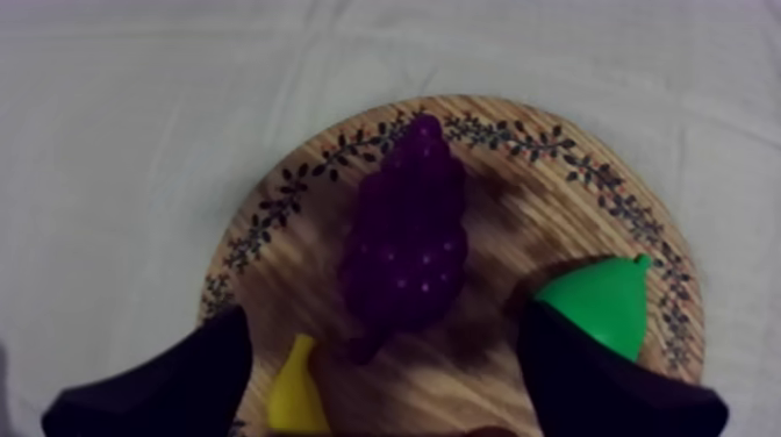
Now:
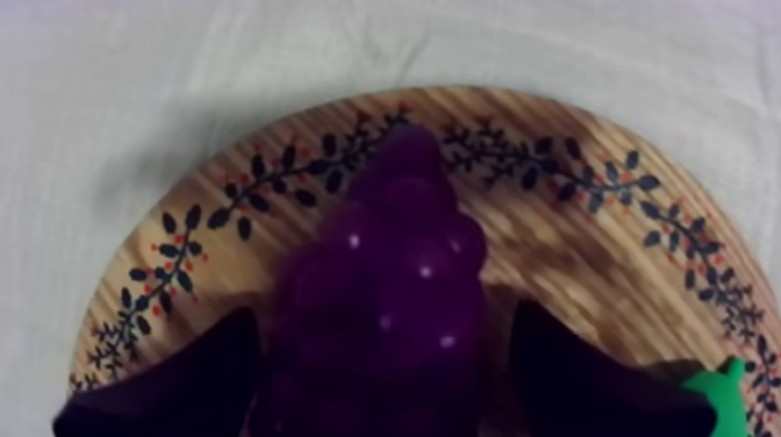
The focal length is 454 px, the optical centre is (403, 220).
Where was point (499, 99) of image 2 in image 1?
[475, 101]
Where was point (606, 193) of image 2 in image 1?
[540, 150]
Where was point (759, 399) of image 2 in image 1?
[671, 288]
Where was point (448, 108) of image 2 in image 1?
[447, 107]
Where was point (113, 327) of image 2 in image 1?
[244, 239]
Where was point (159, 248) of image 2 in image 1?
[280, 188]
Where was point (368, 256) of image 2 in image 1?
[405, 168]
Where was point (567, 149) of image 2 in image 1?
[516, 126]
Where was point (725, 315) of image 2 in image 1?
[632, 226]
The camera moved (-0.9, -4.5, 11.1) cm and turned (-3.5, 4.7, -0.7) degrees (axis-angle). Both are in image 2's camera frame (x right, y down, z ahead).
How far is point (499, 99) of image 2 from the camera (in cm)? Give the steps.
In image 1: (475, 101)
Lens distortion: small
Corrected for the turn = (475, 101) rotated by (3.5, -4.7, 0.7) degrees = (440, 73)
Parallax in x = 440 − 499 = -59 px
Pixels from centre = 440 − 403 = 37 px
Depth = (focal length × move right − pixels from centre × move ahead) ÷ parallax = (454 × (-0.9) − 37 × 11.1) ÷ (-59) = (-408.6 − 410.7) ÷ (-59) = -819.3 ÷ (-59) = 13.9 cm
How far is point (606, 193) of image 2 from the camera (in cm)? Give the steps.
In image 1: (540, 150)
Lens distortion: too large to triangulate
Depth ≈ 13.8 cm
